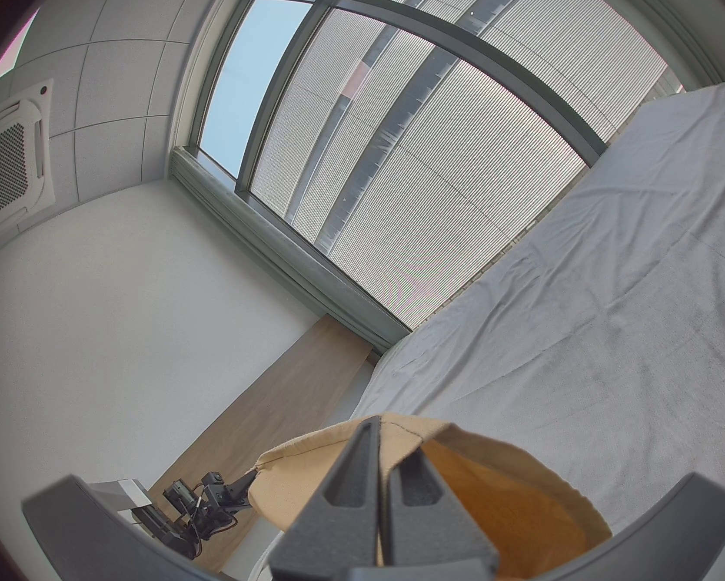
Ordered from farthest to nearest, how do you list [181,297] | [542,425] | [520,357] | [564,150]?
[181,297] → [564,150] → [520,357] → [542,425]

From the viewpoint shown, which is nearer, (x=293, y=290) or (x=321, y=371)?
(x=321, y=371)

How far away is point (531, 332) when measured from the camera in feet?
1.31

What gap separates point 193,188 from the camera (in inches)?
61.28

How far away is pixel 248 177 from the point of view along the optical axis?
152.7cm

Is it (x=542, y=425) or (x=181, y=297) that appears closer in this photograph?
(x=542, y=425)

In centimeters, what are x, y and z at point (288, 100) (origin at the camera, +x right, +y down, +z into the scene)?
(-49.4, -121.2, 116.4)

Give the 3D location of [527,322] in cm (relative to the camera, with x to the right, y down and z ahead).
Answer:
(37.7, 7.2, 43.4)

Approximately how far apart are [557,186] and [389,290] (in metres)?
1.07

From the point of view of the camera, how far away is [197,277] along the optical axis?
4.182 ft

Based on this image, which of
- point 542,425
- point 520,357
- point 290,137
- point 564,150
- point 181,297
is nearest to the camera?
point 542,425

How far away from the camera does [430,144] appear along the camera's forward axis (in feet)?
3.12

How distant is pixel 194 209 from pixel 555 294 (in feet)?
7.69

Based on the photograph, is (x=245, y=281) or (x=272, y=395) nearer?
(x=272, y=395)

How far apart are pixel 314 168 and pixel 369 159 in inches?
14.57

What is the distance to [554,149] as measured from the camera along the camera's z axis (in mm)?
698

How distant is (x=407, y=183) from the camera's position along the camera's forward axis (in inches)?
42.58

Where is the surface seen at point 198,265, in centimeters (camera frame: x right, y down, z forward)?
(-110.1, -17.2, 133.0)

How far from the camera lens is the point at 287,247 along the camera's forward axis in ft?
4.58

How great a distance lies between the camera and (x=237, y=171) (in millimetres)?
1613

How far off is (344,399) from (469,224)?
1.12 meters

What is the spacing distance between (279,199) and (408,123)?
39.36 inches

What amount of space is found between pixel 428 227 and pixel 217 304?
1288 mm
